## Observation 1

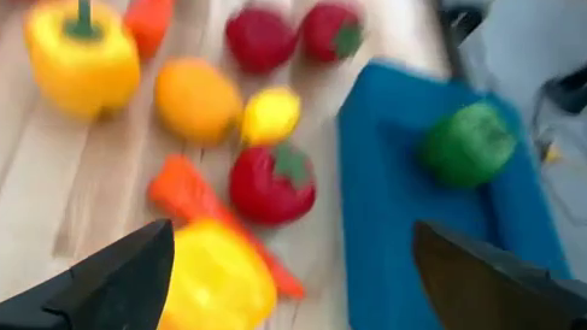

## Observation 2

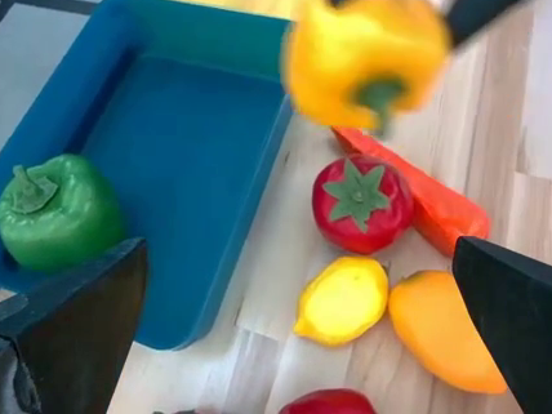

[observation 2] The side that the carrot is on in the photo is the right.
